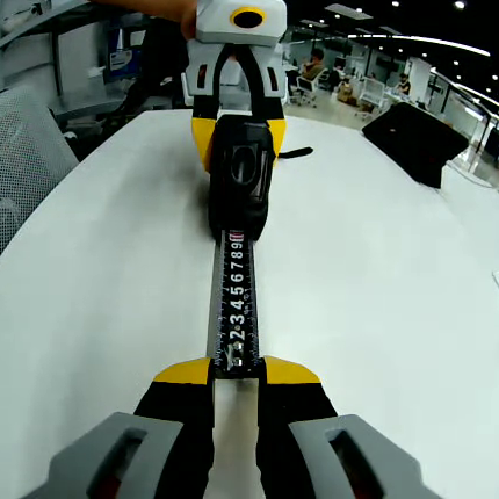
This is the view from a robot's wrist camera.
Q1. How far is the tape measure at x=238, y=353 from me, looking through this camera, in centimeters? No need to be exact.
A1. 12 cm.

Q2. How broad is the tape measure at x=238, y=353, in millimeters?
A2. 22 mm.

